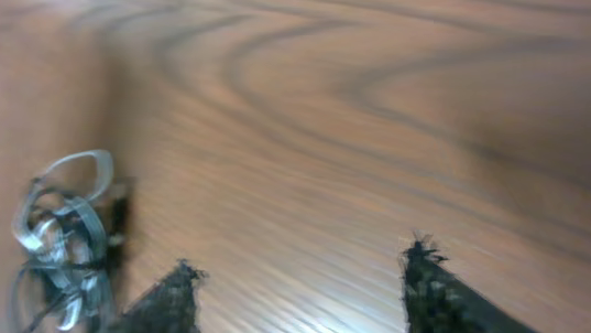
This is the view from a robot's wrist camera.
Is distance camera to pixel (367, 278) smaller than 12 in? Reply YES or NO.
YES
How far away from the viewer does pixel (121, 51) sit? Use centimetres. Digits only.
35.4
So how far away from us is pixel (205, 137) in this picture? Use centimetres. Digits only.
27.0
